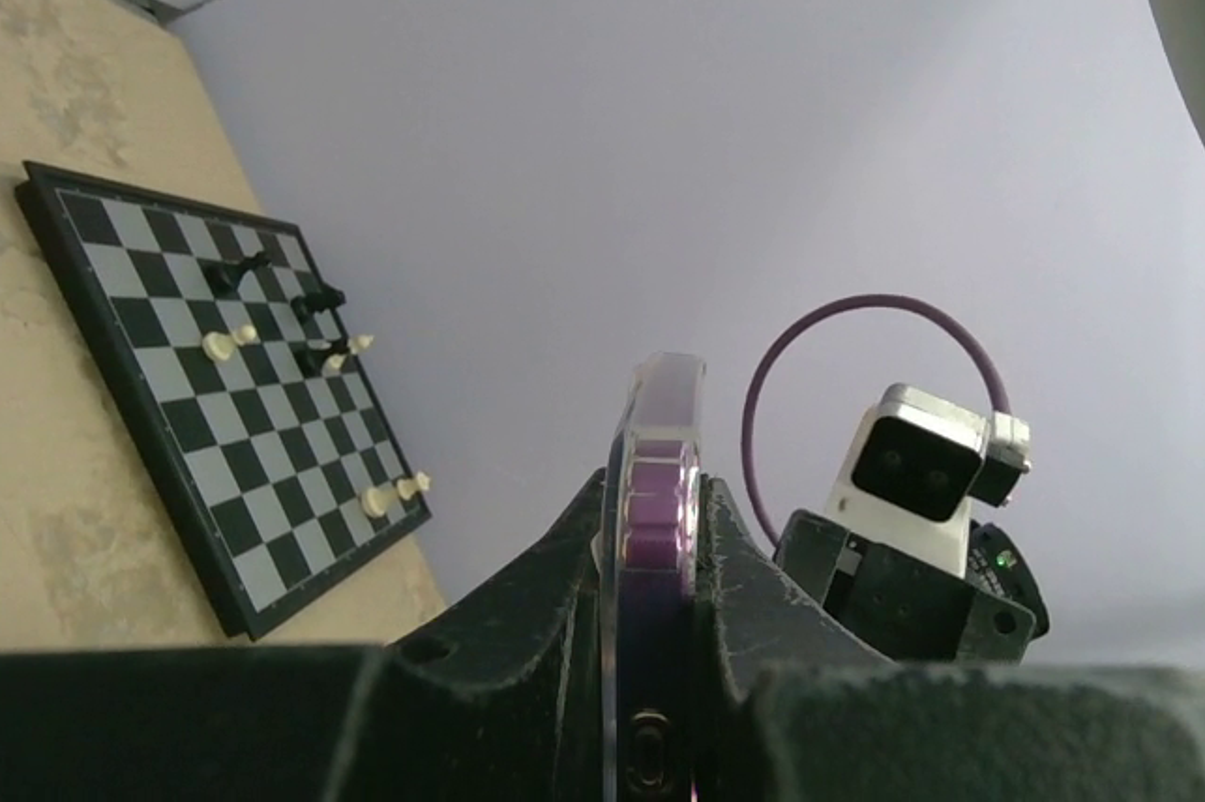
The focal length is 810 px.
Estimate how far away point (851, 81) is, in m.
0.81
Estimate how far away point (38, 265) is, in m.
0.47
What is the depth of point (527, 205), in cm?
80.6
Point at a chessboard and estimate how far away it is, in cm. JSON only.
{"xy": [263, 437], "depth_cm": 57.7}
